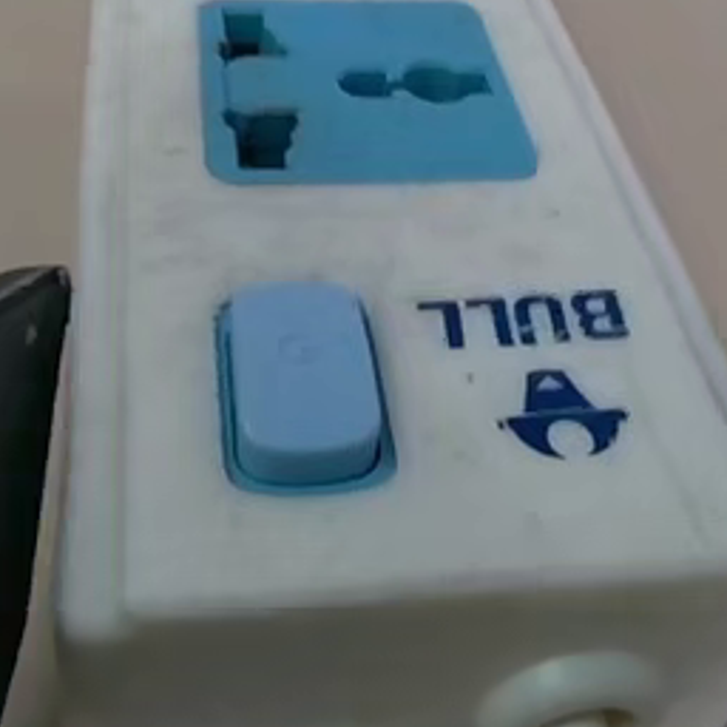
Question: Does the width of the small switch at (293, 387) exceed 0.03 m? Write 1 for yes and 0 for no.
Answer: 0

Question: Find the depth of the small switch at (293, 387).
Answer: 8.8 cm

